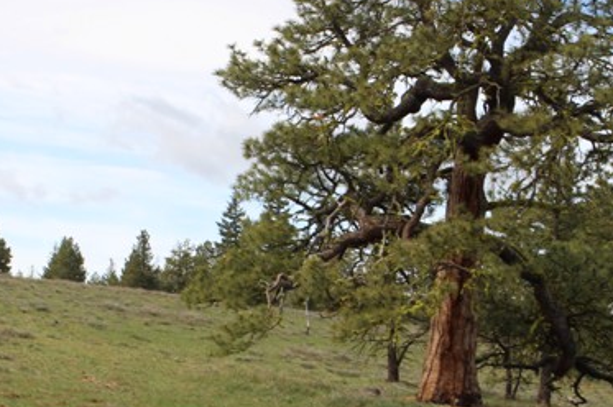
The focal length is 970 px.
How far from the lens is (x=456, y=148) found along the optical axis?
811 inches

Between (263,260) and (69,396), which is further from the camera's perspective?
(263,260)

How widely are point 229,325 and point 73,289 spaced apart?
36229 mm

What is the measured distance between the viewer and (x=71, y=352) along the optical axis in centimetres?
2707

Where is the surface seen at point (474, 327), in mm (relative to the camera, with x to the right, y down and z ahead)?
(3858, 2872, 22417)

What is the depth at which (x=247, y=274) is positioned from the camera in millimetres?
21666

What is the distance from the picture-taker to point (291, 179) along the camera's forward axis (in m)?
22.6

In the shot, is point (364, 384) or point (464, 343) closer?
point (464, 343)

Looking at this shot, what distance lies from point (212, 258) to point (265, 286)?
2371 mm

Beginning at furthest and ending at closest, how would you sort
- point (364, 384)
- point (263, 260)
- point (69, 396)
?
1. point (364, 384)
2. point (263, 260)
3. point (69, 396)

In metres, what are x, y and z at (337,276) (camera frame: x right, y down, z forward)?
(0.66, 1.56, 20.52)

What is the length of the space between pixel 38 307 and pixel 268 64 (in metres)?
22.8

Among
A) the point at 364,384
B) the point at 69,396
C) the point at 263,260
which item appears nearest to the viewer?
the point at 69,396

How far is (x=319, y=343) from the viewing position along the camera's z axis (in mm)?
47609

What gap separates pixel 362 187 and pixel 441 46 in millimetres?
4136

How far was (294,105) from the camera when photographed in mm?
22285

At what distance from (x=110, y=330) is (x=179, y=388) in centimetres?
1587

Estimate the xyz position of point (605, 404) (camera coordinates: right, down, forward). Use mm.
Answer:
(11031, 7452, 35931)

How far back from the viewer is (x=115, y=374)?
2297 cm

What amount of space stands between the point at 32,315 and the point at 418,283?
22.2 m

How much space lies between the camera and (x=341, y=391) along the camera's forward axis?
2358cm

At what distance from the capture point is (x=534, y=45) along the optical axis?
69.4 feet
